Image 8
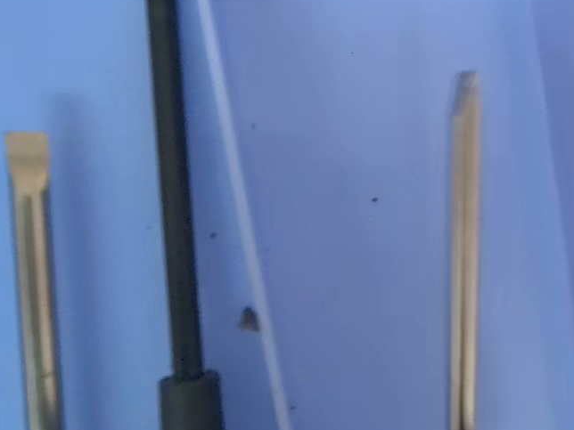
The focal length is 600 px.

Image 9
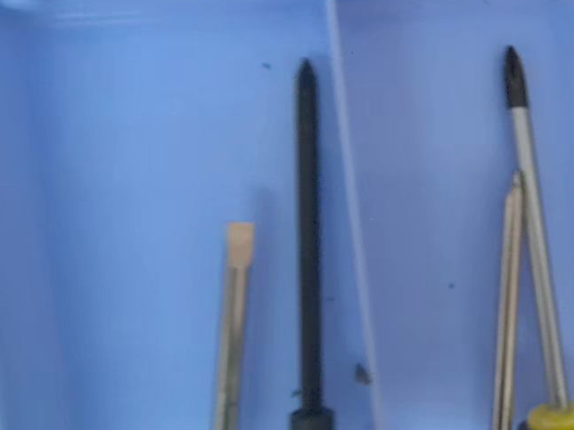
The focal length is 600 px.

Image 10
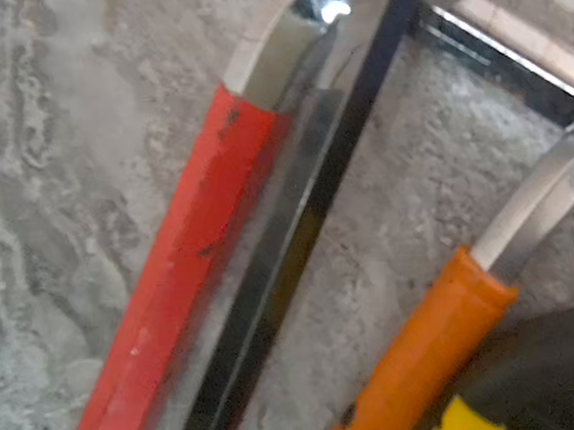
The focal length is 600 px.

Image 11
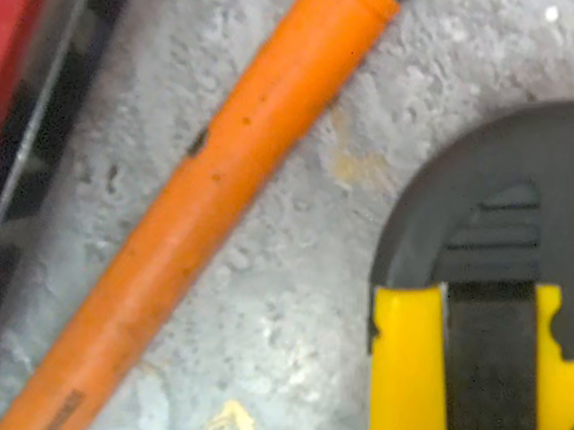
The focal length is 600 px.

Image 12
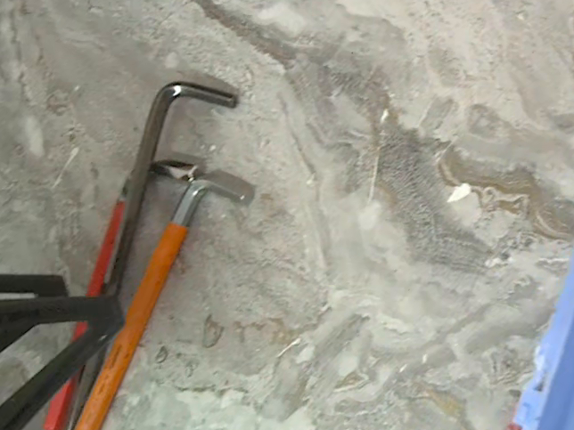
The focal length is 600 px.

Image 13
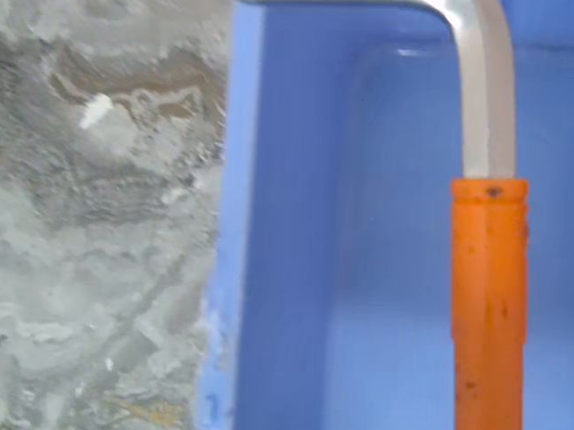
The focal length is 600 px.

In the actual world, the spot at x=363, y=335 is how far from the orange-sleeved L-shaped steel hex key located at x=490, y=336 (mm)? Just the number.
119
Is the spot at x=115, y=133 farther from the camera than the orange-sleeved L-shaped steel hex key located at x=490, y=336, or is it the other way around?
spot at x=115, y=133
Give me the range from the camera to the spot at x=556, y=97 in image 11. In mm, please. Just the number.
81
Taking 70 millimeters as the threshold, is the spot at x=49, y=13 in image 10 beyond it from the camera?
Yes
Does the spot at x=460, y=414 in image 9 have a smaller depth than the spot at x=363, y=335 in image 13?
Yes
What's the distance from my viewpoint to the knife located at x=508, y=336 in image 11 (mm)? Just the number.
69
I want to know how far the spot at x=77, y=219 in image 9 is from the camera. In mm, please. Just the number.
129
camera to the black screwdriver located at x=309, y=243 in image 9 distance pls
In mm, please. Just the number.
123
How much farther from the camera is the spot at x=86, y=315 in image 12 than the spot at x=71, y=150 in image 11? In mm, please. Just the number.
205
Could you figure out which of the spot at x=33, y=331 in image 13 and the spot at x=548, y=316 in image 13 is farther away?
spot at x=33, y=331 in image 13
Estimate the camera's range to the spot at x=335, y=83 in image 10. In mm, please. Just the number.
92
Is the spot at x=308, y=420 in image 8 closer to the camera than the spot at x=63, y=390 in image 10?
Yes
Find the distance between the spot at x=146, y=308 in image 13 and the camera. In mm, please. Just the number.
220
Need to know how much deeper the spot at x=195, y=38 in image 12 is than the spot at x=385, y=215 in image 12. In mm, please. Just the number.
102
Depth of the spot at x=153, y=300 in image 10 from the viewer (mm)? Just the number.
107
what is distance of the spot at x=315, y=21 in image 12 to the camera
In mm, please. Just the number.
368
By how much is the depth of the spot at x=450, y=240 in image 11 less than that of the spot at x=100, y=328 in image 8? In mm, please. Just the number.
38
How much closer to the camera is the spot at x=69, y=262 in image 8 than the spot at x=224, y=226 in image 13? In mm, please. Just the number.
26
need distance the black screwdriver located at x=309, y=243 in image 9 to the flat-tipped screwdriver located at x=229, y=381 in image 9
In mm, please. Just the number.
28
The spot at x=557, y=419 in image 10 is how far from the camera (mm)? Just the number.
73
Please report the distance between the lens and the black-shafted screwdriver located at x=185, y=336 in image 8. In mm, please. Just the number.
102
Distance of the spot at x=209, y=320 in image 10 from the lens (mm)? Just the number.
115
